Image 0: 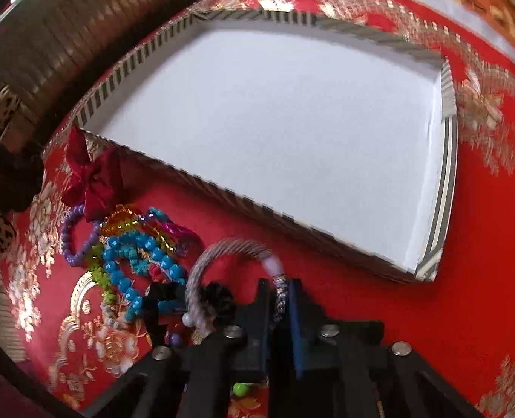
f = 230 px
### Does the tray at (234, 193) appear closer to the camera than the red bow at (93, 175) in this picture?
Yes

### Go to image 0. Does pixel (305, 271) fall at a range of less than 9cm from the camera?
No

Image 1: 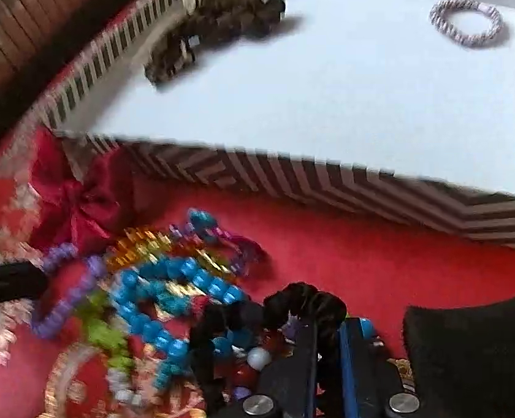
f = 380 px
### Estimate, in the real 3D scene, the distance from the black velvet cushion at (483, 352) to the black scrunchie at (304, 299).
About 6.3cm.

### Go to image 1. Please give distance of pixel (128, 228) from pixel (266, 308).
Roughly 10.4cm.

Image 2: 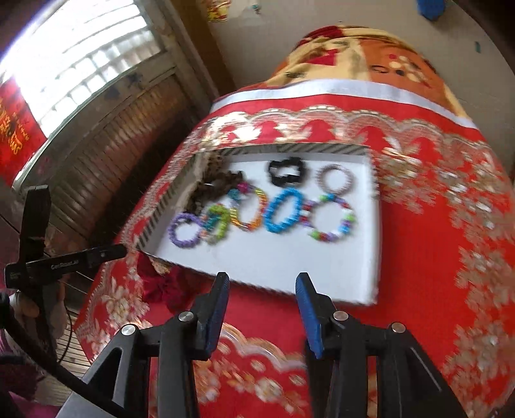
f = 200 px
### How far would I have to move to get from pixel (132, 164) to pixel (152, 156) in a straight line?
Just about 7.4cm.

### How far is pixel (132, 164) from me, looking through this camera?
The depth is 49.6cm.

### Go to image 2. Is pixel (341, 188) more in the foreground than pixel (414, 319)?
No

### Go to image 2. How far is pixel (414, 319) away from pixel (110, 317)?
The distance is about 45.8cm.

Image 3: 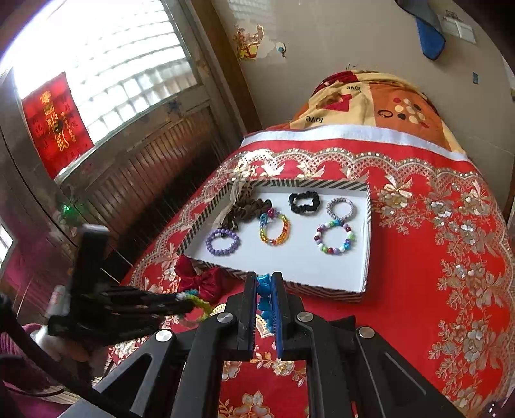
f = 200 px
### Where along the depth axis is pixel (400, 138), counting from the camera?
36.2cm from the camera.

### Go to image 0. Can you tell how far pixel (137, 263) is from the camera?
I'd say 13.8cm.

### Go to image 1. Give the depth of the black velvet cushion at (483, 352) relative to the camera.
9.8cm from the camera.

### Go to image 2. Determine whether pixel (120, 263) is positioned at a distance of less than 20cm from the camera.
No

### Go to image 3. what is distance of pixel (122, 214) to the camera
Close to 50.1cm.

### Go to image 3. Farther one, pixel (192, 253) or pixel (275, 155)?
Pixel (275, 155) is deeper.

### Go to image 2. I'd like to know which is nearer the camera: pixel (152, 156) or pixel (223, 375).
Pixel (223, 375) is closer to the camera.

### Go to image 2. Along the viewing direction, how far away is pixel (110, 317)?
Estimated at 26.3cm.

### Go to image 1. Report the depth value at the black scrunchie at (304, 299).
About 12.7cm.

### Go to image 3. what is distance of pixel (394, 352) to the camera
That's 5.1cm.

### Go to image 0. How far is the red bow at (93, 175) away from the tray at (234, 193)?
14.1cm

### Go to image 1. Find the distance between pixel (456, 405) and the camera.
It's 9.0cm away.

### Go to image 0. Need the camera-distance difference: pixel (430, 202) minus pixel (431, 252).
Pixel (430, 202) sits 3.0cm further back.

